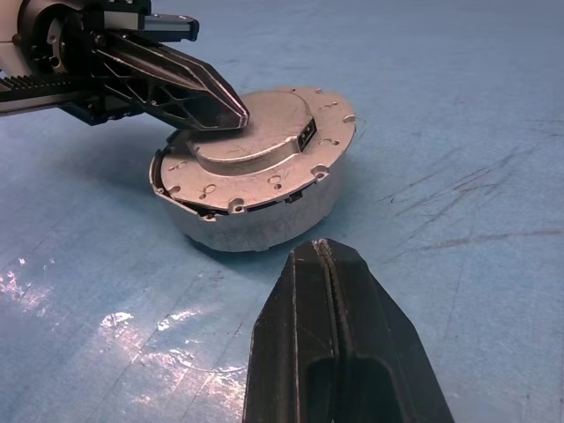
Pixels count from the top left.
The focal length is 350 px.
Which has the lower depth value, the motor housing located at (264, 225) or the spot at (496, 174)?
Pretty sure it's the motor housing located at (264, 225).
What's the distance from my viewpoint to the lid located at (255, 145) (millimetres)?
Its depth is about 146 millimetres.
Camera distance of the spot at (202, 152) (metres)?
I'd estimate 0.151 metres.
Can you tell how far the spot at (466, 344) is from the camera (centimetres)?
12.9 centimetres, roughly.
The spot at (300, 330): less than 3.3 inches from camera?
yes
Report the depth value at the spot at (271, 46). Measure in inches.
About 13.9 inches from the camera.
